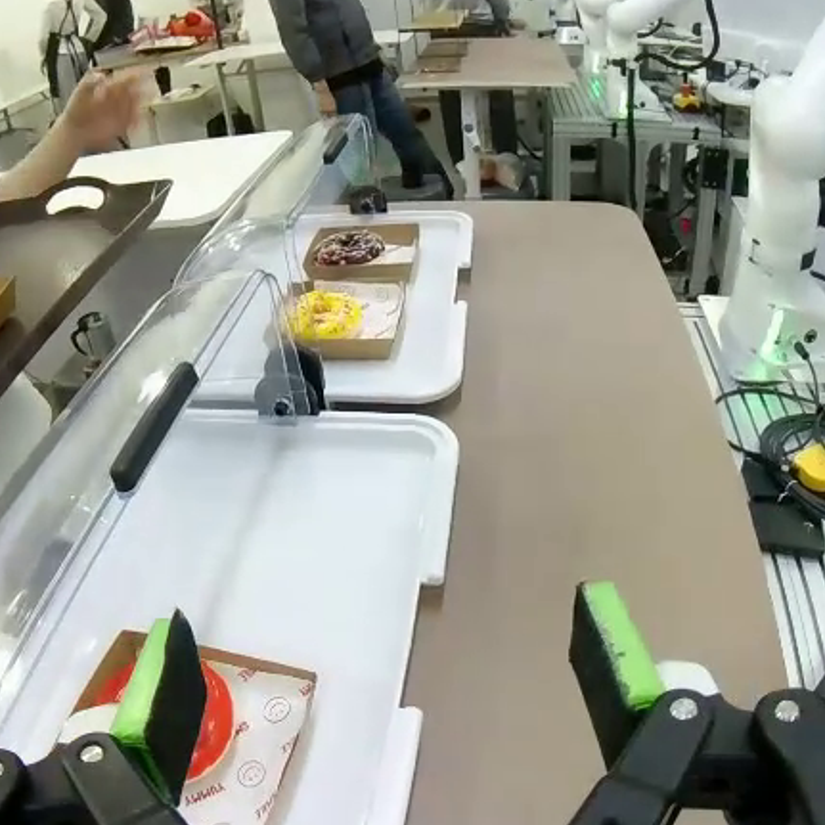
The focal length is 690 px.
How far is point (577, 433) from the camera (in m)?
0.59
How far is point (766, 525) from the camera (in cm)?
63.0
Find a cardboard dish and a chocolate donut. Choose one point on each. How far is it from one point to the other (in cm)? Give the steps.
Cardboard dish: at (393, 265), depth ≈ 83.0 cm
Chocolate donut: at (347, 249), depth ≈ 86.0 cm
Offset in the image plane ≈ 6.1 cm
Depth offset = 86.0 − 83.0 = 3.0 cm
Straight-line distance = √(offset in the image plane² + depth offset²) = √(6.1² + 3.0²) = 6.8 cm
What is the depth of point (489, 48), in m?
2.52
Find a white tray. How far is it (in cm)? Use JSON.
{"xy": [232, 533], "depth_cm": 54.4}
